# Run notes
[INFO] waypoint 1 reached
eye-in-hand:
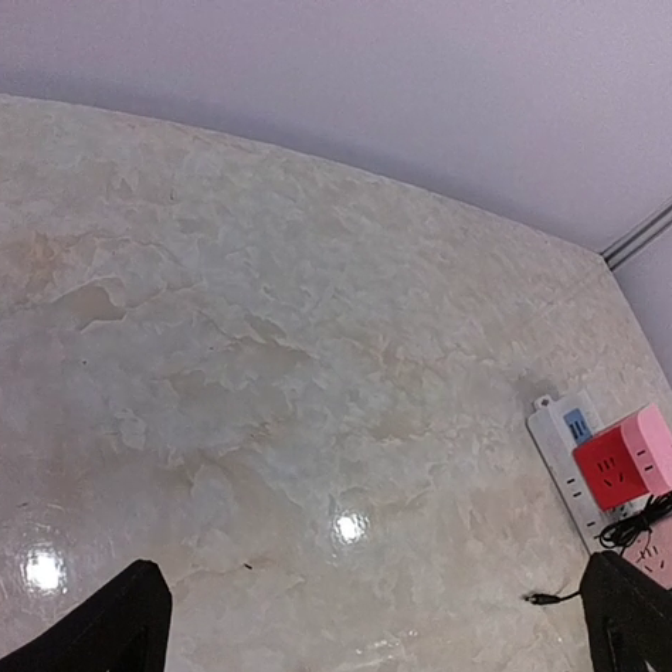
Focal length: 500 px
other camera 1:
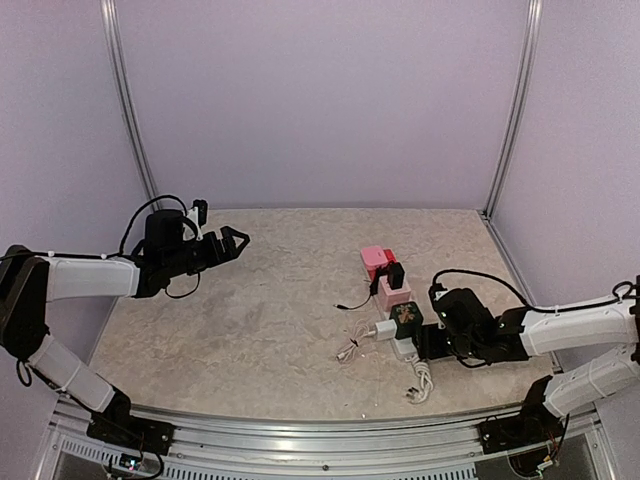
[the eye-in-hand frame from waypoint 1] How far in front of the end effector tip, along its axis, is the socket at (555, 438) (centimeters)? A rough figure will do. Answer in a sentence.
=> Ignoring sideways offset, the socket at (555, 438) is ahead of the fingertips along the gripper's axis by 26 centimeters.
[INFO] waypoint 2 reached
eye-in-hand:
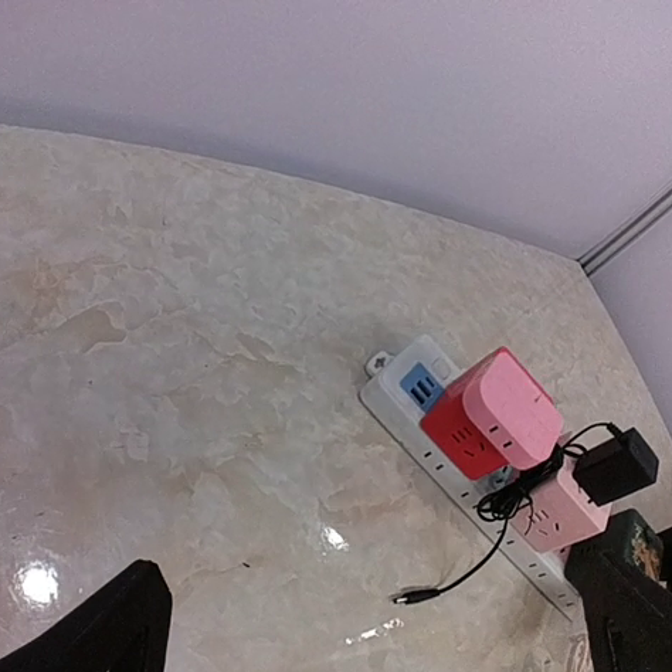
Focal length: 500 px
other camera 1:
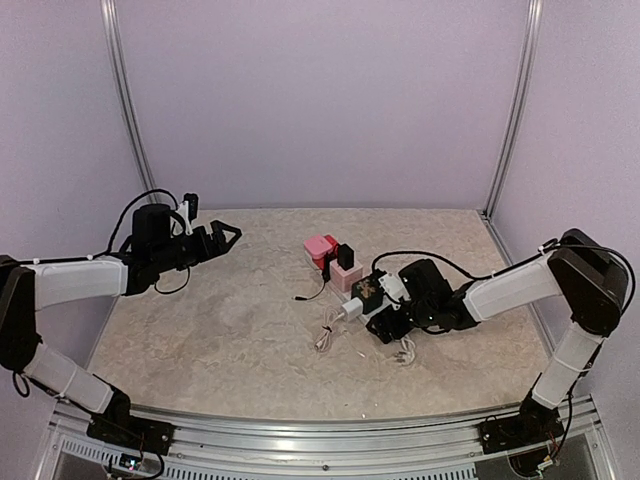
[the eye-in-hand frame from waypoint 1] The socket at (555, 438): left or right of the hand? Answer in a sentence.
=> For alignment with the socket at (555, 438), the direction of travel is right.
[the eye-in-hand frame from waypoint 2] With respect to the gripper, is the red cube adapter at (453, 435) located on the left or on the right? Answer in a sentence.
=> Horizontally, the red cube adapter at (453, 435) is offset from the gripper to the right.
